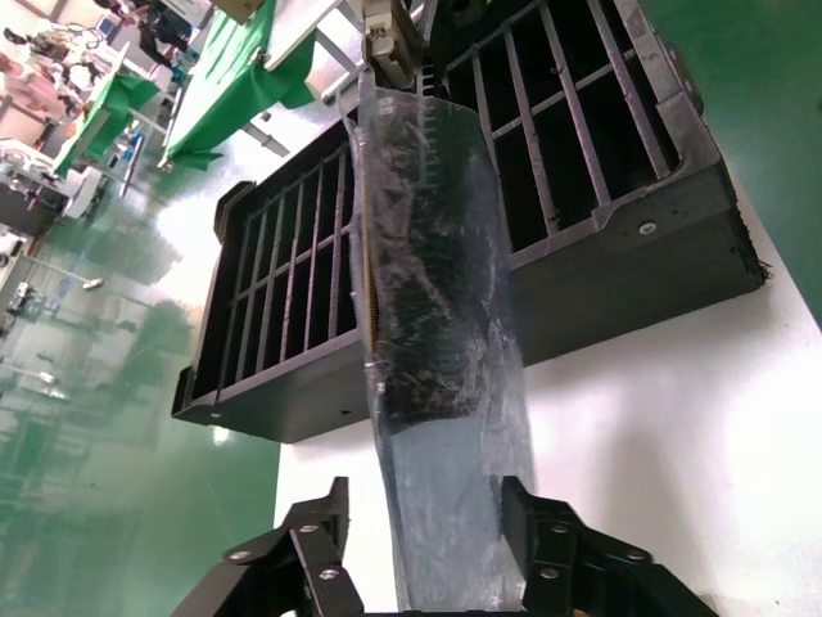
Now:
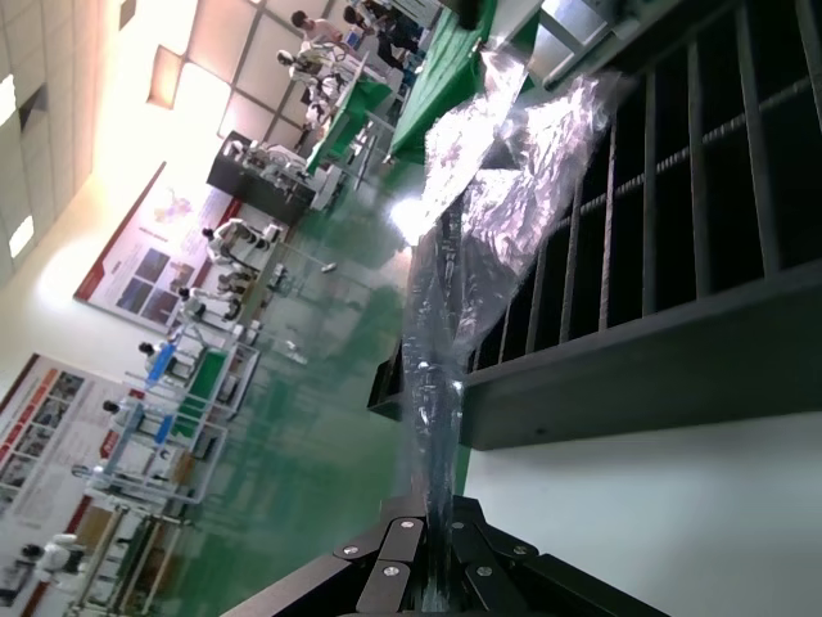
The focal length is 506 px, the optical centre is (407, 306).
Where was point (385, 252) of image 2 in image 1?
[163, 265]
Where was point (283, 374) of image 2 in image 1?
[36, 414]
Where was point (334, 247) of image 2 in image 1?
[98, 260]
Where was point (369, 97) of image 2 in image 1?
[132, 93]
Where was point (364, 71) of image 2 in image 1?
[124, 64]
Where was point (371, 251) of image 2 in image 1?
[146, 264]
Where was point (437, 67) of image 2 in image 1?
[214, 70]
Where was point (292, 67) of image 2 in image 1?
[26, 47]
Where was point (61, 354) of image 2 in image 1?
out of view
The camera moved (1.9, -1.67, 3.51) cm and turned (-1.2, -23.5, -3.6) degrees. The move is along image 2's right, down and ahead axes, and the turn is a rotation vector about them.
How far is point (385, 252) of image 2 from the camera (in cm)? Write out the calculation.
Match in image 1: (163, 265)
Lens distortion: small
With the camera's turn undone = (163, 265) rotated by (1.2, 23.5, 3.6) degrees = (390, 251)
Parallax in x = 390 − 385 = 5 px, too small to triangulate
Estimated depth ≈ 404.3 cm
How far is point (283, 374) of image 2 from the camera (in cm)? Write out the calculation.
Match in image 1: (36, 414)
Lens distortion: small
With the camera's turn undone = (36, 414) rotated by (1.2, 23.5, 3.6) degrees = (289, 372)
Parallax in x = 289 − 283 = 6 px, too small to triangulate
Estimated depth ≈ 526.2 cm
